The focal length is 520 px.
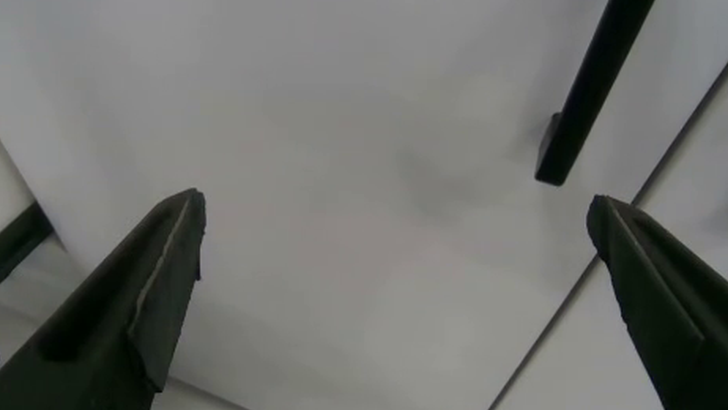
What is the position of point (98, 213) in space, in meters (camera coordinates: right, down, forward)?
(-0.201, 0.007, 0.390)

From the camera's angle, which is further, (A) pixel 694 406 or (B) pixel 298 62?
(B) pixel 298 62

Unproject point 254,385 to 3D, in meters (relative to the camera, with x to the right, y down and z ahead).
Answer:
(-0.101, 0.167, 0.472)

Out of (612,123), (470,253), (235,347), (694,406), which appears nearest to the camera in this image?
(694,406)

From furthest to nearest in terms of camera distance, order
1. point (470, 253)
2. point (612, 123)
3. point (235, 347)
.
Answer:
point (235, 347) > point (470, 253) > point (612, 123)

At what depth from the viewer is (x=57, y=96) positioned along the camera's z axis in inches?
12.49

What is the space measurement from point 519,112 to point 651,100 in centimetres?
4.6

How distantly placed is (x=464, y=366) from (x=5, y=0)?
0.34 metres

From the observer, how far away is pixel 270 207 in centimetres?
30.5

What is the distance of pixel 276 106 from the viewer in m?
0.25

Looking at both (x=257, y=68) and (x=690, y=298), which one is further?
(x=257, y=68)

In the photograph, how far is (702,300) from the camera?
0.09m

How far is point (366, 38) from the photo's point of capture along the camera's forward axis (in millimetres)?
211

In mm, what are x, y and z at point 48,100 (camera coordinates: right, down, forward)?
(-196, -65, 322)

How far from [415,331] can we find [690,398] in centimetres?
24.9

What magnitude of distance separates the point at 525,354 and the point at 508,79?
17.6cm

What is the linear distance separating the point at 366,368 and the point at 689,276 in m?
0.31

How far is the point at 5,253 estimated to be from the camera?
39.9 centimetres

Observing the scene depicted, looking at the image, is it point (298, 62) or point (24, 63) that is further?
point (24, 63)

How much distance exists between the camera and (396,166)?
0.817ft

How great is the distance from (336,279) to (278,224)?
0.167ft

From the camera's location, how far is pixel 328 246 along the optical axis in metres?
0.31

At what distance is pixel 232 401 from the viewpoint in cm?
51.9
